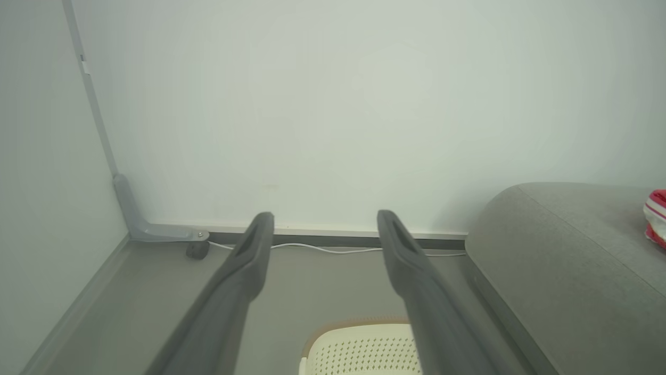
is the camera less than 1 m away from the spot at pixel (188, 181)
yes
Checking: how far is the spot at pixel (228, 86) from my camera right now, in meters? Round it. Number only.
0.59
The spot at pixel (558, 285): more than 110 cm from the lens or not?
no
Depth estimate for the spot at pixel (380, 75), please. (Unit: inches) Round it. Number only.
24
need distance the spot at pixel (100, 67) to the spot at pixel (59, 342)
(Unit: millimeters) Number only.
576
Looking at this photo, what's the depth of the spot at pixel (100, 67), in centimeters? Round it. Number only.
54
